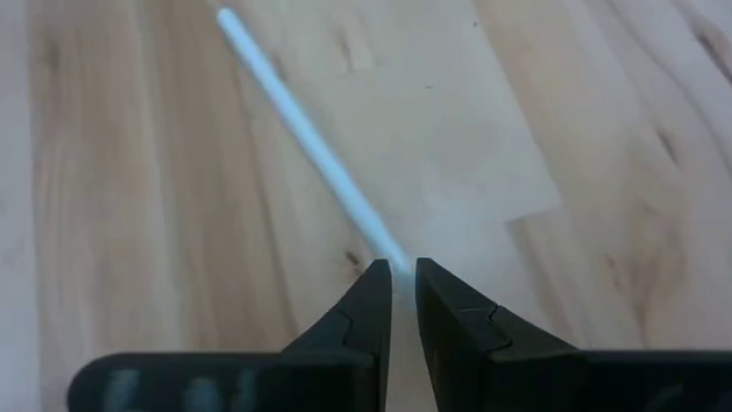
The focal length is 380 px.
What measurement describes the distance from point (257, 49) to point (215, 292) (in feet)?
0.296

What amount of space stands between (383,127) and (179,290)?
0.282ft

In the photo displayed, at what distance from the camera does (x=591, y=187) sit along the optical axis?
4.95 inches

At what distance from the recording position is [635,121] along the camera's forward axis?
13.2cm

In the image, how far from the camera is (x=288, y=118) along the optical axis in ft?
0.441

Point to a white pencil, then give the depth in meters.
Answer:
(307,128), 0.133 meters

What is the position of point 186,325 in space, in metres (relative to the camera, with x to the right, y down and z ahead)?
(-0.055, 0.037, 0.116)

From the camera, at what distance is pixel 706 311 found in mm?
114

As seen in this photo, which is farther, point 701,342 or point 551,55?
point 551,55

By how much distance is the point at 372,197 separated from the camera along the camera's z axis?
0.126 metres

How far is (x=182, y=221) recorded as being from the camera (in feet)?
0.411

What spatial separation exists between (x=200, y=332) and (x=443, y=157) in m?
0.096

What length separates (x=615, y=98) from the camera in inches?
5.31

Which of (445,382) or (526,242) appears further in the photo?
(526,242)

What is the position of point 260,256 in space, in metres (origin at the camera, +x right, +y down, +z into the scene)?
(-0.034, 0.016, 0.121)

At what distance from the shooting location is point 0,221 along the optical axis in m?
0.127

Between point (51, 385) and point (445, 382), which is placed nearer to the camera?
point (445, 382)

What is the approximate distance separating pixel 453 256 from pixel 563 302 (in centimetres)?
3.6
